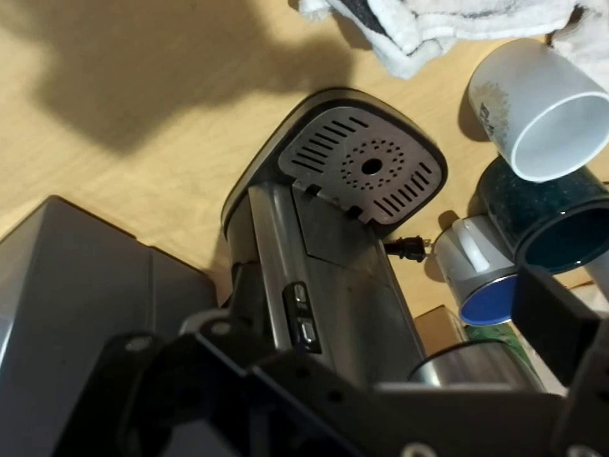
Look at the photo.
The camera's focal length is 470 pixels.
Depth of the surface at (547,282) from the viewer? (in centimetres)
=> 14.1 cm.
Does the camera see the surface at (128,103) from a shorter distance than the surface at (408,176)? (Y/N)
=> Y.
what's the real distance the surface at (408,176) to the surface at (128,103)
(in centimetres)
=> Best guess: 24.3 cm.
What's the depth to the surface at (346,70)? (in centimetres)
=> I'd say 35.5 cm.
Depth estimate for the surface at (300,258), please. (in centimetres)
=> Its depth is about 34.6 cm.
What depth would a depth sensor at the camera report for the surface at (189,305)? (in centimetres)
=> It's roughly 45.2 cm from the lens.
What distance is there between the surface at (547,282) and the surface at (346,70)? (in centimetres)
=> approx 25.8 cm
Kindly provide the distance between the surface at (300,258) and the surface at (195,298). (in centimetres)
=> Somewhere around 16.6 cm.
